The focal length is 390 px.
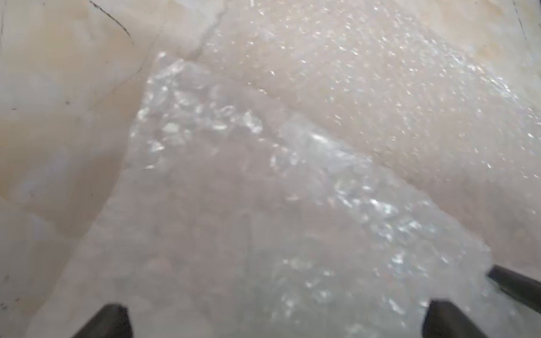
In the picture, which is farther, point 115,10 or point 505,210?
point 505,210

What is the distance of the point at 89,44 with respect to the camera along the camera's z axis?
0.174m

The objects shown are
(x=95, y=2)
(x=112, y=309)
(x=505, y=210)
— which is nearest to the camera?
(x=112, y=309)

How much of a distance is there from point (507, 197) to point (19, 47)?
31.3 cm

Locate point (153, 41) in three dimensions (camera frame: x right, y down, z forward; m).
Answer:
(-0.058, -0.060, 0.188)

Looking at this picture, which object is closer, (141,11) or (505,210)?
(141,11)

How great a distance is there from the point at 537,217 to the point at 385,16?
182 millimetres

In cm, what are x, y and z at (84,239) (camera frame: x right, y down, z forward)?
(-7.3, 2.4, 16.1)

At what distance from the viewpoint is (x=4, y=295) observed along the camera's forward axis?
0.482ft

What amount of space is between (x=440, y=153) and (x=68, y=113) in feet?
0.733

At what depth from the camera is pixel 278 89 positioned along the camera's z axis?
0.707ft

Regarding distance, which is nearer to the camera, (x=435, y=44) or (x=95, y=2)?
(x=95, y=2)

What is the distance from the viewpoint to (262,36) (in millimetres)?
218

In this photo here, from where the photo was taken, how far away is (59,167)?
16.1 cm

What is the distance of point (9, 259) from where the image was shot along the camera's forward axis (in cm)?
14.9

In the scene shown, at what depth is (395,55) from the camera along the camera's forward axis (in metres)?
0.268

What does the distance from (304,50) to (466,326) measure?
17.3cm

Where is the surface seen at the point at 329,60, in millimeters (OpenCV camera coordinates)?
(37, -64, 237)

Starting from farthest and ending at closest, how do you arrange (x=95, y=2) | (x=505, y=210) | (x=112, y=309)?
(x=505, y=210) > (x=95, y=2) > (x=112, y=309)

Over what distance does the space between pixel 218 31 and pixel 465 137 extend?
19.2 centimetres

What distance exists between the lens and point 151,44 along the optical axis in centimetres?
18.8

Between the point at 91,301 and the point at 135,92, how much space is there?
8.2 cm

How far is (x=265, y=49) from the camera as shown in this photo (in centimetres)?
21.8
